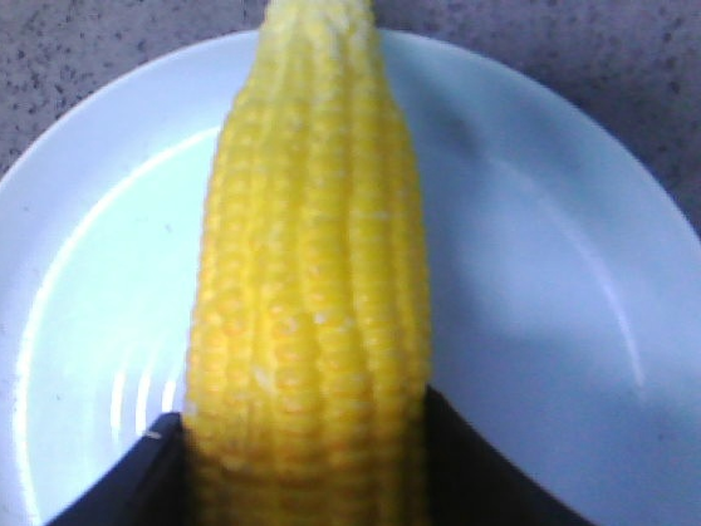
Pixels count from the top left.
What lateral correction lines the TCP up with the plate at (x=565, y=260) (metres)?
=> right: 0.057 metres
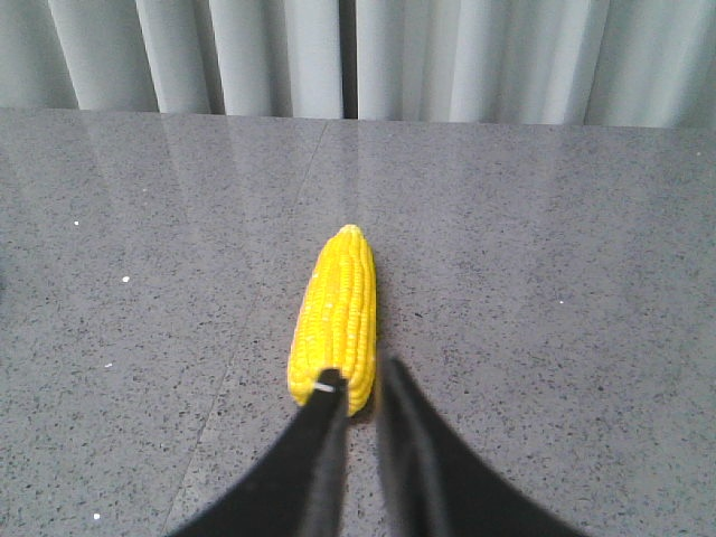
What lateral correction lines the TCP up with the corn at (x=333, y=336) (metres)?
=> left: 0.016 metres
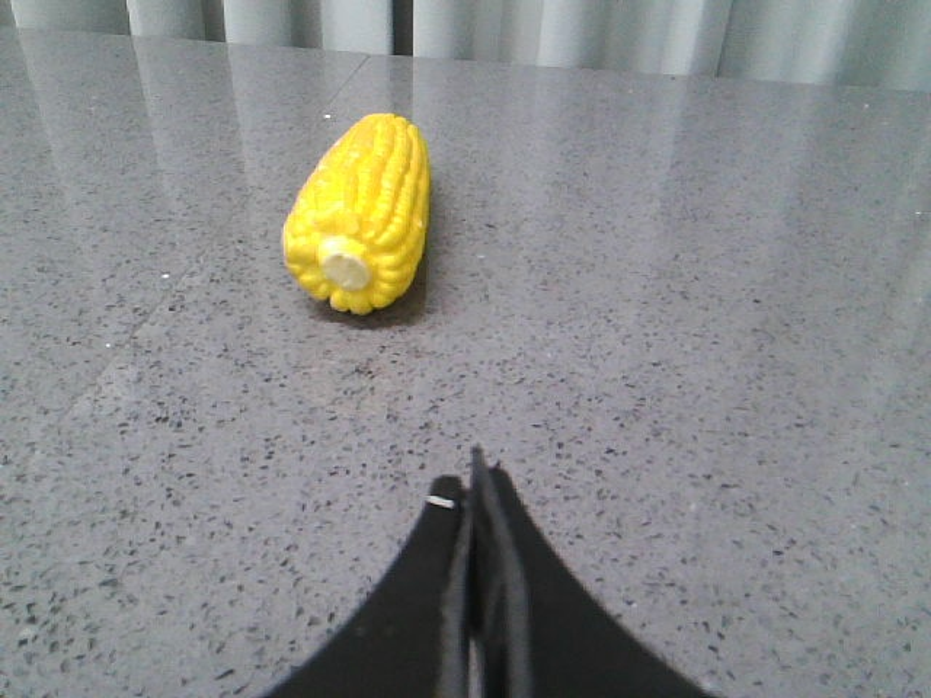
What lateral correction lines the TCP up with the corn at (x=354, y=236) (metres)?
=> left: 0.041 metres
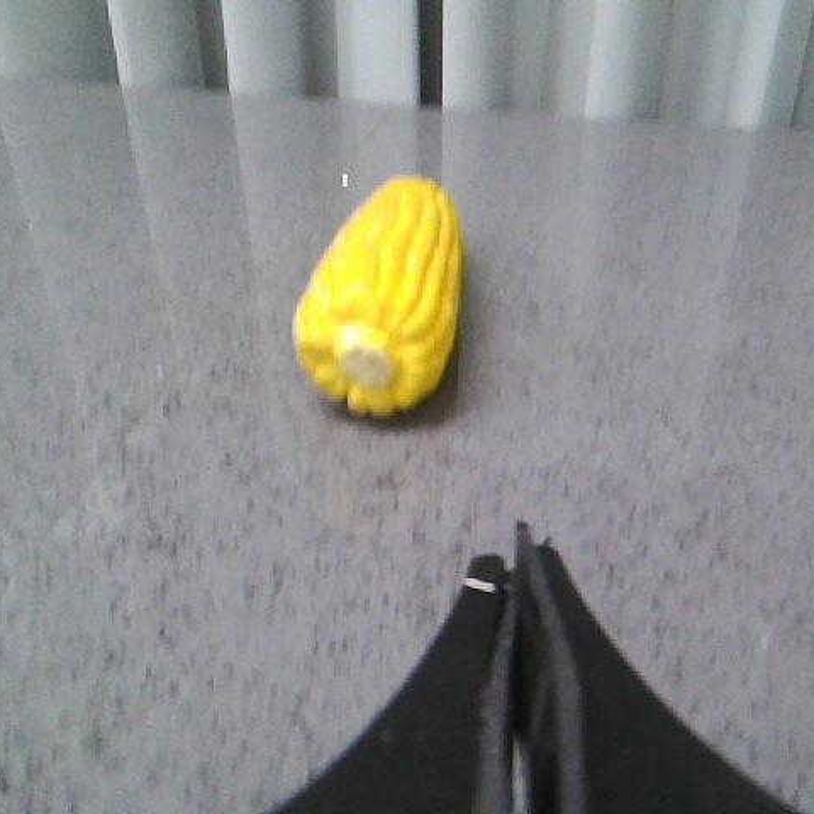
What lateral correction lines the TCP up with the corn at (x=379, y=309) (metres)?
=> left: 0.042 metres
